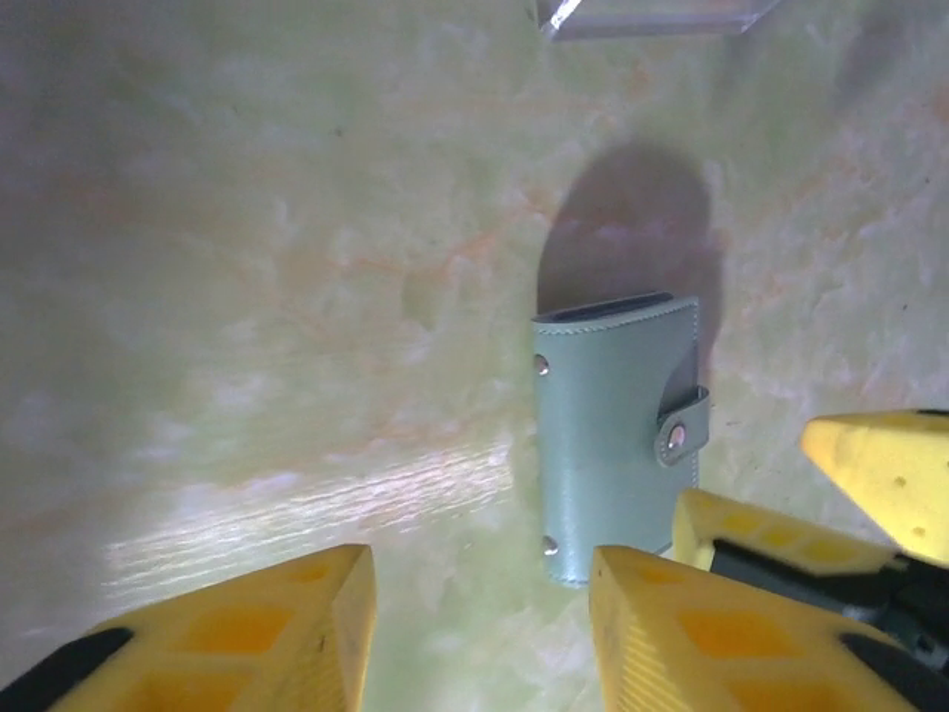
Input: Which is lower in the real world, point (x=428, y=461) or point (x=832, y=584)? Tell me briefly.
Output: Of point (x=428, y=461) and point (x=832, y=584), point (x=428, y=461) is lower.
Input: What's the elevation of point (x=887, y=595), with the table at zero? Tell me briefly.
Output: Measured up from the table, point (x=887, y=595) is at 12.5 cm.
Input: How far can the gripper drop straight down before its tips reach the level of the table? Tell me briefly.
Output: To bring its tips level with the table, the hand must descend 10.2 cm.
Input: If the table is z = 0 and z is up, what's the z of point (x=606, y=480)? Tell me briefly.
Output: Relative to the table, the height of point (x=606, y=480) is 2.0 cm.
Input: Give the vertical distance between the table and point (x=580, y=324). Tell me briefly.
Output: Measured up from the table, point (x=580, y=324) is at 1.7 cm.
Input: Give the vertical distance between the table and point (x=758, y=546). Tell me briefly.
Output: Measured up from the table, point (x=758, y=546) is at 9.7 cm.
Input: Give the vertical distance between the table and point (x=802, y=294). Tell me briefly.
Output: Relative to the table, the height of point (x=802, y=294) is 0.0 cm.
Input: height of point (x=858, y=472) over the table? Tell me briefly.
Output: Relative to the table, the height of point (x=858, y=472) is 7.4 cm.
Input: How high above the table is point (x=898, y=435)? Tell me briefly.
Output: Point (x=898, y=435) is 8.5 cm above the table.
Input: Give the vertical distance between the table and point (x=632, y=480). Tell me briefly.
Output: Relative to the table, the height of point (x=632, y=480) is 2.1 cm.
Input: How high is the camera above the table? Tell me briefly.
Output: The lens's height over the table is 17.8 cm.
